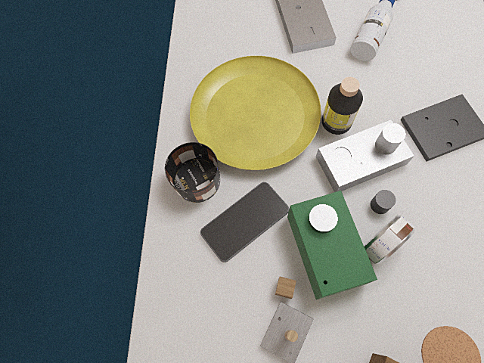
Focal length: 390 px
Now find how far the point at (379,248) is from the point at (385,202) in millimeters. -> 98mm.
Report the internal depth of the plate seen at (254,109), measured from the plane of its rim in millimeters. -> 23mm.
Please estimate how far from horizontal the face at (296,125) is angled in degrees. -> 0 degrees.
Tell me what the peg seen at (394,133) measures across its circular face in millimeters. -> 37mm.
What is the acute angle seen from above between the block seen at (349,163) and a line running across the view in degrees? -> 22 degrees.
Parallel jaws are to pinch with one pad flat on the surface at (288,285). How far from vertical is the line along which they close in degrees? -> 0 degrees.
